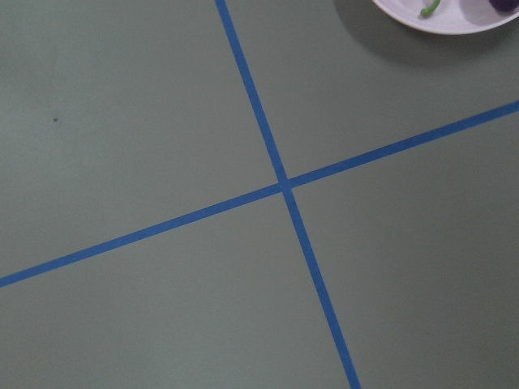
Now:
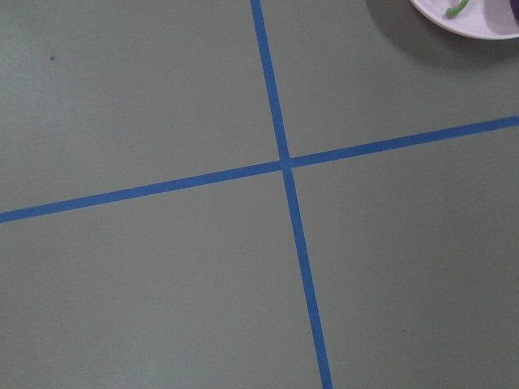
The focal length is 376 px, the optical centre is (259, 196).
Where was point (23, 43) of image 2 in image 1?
[27, 109]
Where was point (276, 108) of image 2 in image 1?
[268, 133]
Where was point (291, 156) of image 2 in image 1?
[289, 176]
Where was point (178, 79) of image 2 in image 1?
[171, 120]
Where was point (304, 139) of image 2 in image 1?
[299, 159]
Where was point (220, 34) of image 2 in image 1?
[204, 71]
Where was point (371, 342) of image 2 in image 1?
[394, 349]
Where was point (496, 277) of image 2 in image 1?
[514, 269]
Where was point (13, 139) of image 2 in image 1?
[31, 199]
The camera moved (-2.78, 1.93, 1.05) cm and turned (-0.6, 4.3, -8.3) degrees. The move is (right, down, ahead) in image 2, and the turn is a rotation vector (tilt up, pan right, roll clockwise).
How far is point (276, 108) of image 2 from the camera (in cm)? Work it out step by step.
Match in image 1: (268, 133)
Lens distortion: small
With the camera's turn undone = (268, 133) rotated by (0.6, -4.3, 8.3) degrees = (249, 129)
Shift in x = 249 - 276 = -27 px
Pixels from centre = 249 - 259 = -10 px
Depth = (focal length * move right - pixels from centre * move ahead) / shift = (376 * (-2.78) - (-10) * 1.05) / (-27) = (-1045.28 - (-10.5)) / (-27) = -1034.78 / (-27) = 38.3 cm
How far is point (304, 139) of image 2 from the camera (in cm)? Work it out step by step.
Match in image 1: (299, 159)
Lens distortion: small
With the camera's turn undone = (299, 159) rotated by (0.6, -4.3, 8.3) degrees = (276, 159)
Shift in x = 276 - 304 = -28 px
Pixels from centre = 276 - 259 = 17 px
Depth = (focal length * move right - pixels from centre * move ahead) / shift = (376 * (-2.78) - 17 * 1.05) / (-28) = (-1045.28 - 17.85) / (-28) = -1063.13 / (-28) = 38.0 cm
